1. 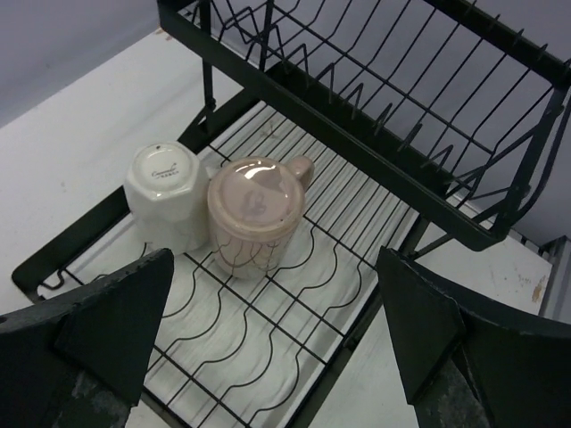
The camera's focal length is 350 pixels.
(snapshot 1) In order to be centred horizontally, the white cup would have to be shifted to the right.
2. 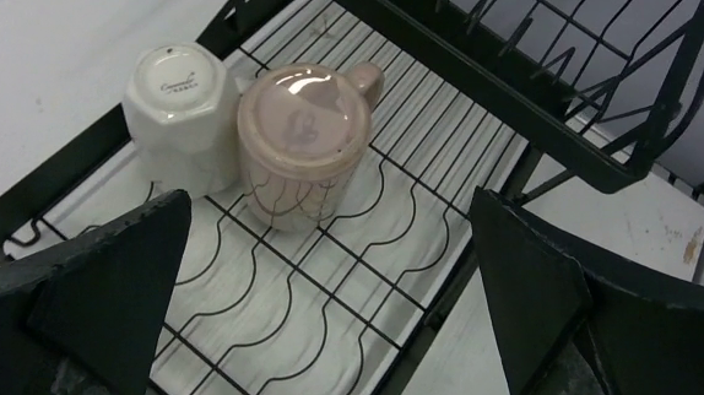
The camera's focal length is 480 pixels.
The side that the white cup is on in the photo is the left.
